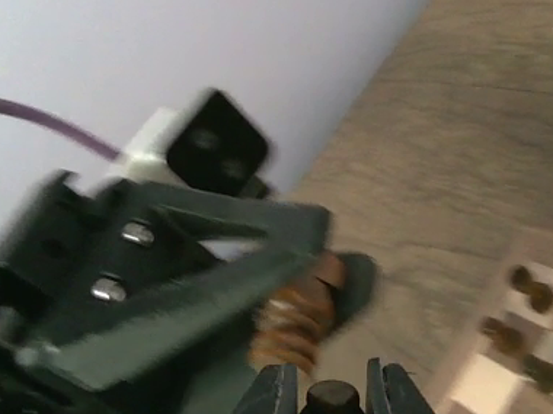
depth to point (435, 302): 398 mm
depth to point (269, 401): 76 mm
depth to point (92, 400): 165 mm
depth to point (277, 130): 677 mm
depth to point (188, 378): 171 mm
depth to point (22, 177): 576 mm
